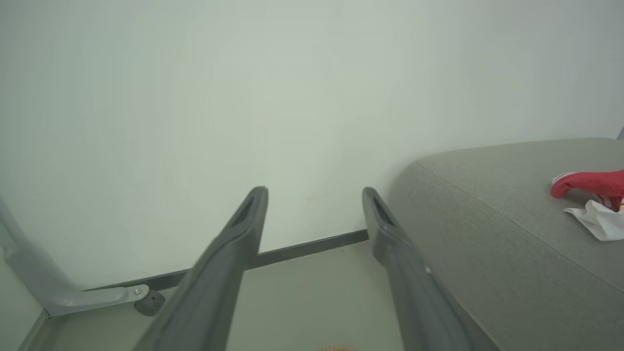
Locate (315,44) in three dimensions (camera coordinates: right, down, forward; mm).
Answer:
(4, -301, 489)

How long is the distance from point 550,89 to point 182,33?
3.775 ft

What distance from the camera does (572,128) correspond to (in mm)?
977

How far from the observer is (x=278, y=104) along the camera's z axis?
52.4cm

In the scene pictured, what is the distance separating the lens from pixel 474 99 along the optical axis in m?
0.70

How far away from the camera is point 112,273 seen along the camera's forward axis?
0.57 meters

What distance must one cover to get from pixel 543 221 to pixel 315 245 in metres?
0.56

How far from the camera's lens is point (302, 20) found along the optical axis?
459mm

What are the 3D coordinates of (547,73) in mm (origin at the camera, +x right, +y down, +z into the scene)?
(790, -385, 753)

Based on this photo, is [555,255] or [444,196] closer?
[555,255]

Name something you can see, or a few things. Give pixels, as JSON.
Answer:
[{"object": "crumpled white cloth", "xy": [597, 220]}]

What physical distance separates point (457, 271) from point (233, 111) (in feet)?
1.94

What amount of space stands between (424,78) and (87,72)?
72.7cm

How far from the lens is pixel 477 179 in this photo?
0.52 m

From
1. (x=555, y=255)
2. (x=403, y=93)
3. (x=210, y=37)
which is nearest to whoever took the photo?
(x=555, y=255)

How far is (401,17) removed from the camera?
516 mm

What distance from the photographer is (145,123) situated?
0.45 m

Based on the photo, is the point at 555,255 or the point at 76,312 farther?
the point at 76,312
